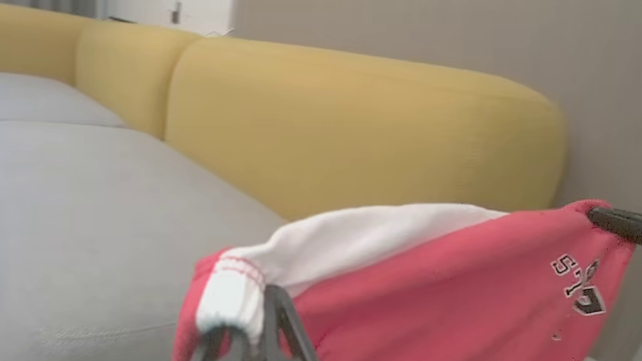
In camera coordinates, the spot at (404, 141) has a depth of 0.815m.
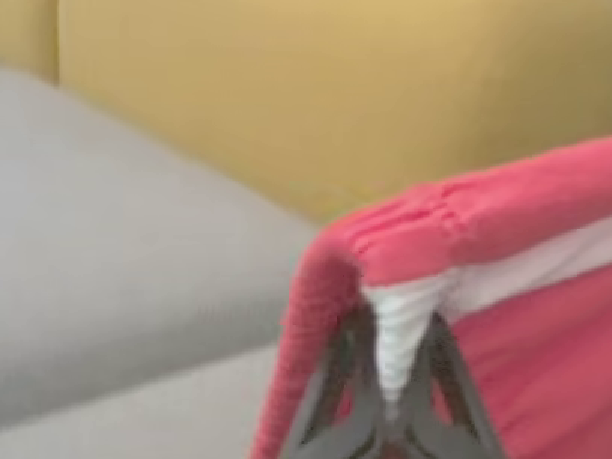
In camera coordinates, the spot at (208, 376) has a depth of 0.510m.
